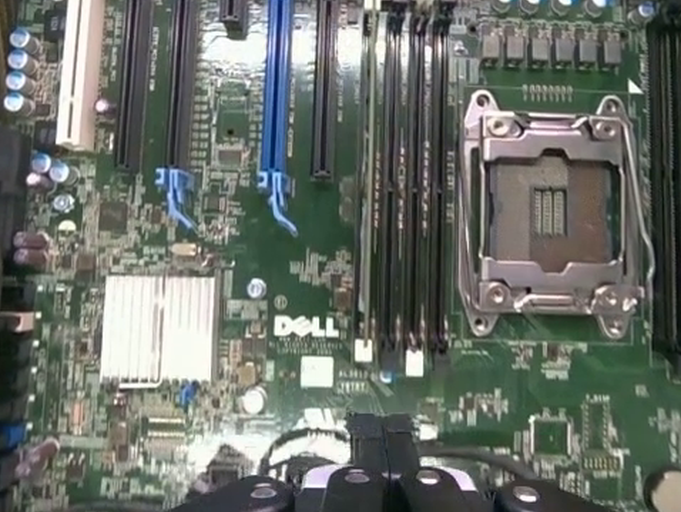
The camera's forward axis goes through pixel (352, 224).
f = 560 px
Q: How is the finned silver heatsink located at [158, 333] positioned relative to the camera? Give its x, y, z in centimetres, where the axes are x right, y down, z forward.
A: [-7.6, 4.3, 22.1]
